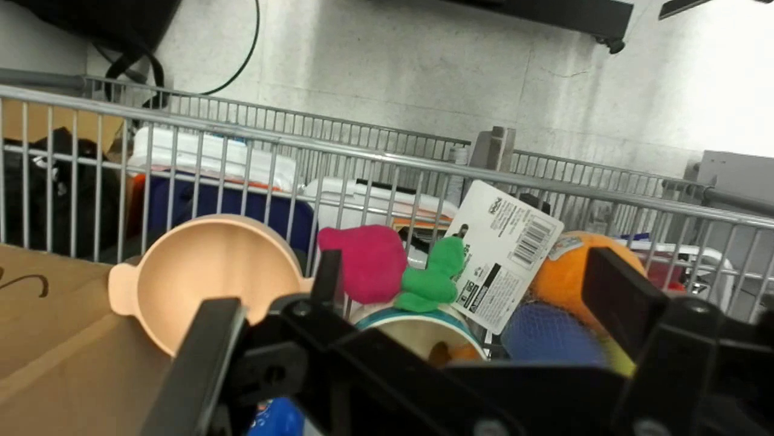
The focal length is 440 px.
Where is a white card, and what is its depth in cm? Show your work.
Pixel: (509, 234)
Endpoints: (461, 312), (520, 201)
Span in pixels = sqrt((520 - 461)**2 + (312 - 201)**2) = 126 px
Actual span ~ 10.0 cm
Depth = focal length * actual span / span in pixels = 440 * 10.0 / 126 = 34.9 cm
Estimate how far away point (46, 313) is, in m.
0.267
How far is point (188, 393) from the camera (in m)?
0.083
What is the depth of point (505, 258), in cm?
34.4
